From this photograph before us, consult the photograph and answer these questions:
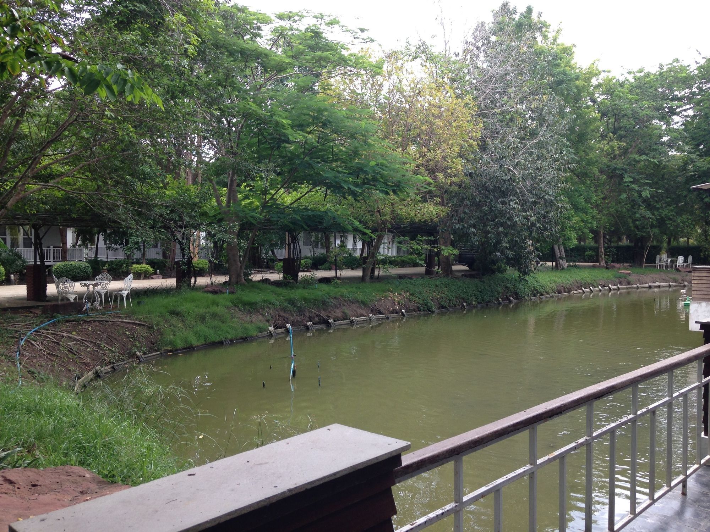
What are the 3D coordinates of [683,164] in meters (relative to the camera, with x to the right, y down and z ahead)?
(18.63, -5.78, 31.81)

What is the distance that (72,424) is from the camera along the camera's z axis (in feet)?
18.1

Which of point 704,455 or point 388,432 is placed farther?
point 388,432

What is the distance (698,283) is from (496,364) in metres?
4.86

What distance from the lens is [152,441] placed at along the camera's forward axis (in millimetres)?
5777

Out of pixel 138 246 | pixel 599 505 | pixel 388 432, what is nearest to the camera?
pixel 599 505

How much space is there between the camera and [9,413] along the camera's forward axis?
17.6ft

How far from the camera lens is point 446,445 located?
186 centimetres

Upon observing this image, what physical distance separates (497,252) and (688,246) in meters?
25.3

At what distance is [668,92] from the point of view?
110 feet

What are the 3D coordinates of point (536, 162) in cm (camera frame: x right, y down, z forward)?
(732, -415, 2258)

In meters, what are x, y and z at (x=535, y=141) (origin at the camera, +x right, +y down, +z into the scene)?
(7.36, -5.09, 22.91)

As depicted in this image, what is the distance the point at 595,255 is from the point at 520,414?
4122cm

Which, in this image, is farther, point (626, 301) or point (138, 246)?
point (626, 301)

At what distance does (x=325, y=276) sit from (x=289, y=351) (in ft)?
38.4

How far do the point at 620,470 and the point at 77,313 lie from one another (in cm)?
1091

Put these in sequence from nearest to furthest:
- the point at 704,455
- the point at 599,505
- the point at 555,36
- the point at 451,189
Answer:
1. the point at 704,455
2. the point at 599,505
3. the point at 451,189
4. the point at 555,36

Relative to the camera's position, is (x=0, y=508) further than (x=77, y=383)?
No

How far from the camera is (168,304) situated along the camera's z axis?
533 inches

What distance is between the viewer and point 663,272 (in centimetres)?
3347

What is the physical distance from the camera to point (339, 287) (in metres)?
19.1

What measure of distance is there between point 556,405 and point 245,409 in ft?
23.1

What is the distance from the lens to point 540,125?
25531 millimetres
